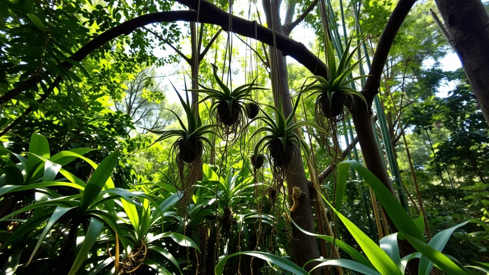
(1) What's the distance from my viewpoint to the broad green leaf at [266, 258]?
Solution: It's roughly 138.6 centimetres from the lens.
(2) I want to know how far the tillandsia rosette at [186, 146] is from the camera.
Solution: Maybe 137.2 centimetres.
